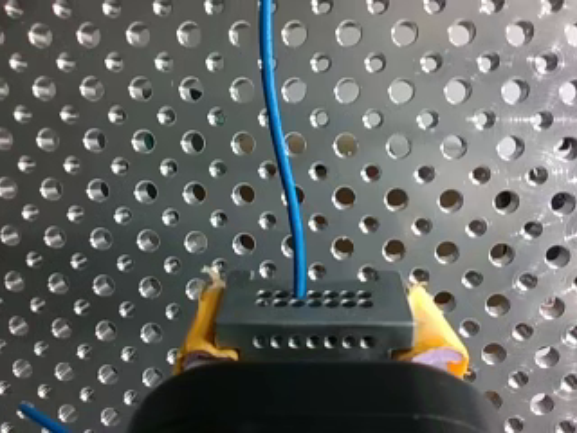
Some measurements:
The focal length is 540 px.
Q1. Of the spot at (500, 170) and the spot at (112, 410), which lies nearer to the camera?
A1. spot at (500, 170)

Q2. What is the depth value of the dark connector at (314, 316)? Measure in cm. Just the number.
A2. 11.3

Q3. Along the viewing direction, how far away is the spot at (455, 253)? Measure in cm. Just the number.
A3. 21.1

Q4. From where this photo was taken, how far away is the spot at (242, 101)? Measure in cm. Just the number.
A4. 21.1

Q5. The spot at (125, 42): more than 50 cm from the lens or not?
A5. No.

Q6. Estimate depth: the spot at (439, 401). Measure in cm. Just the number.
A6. 7.7

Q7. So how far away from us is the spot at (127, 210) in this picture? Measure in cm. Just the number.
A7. 22.7

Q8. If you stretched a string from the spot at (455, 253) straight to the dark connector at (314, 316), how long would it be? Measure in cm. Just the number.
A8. 11.5

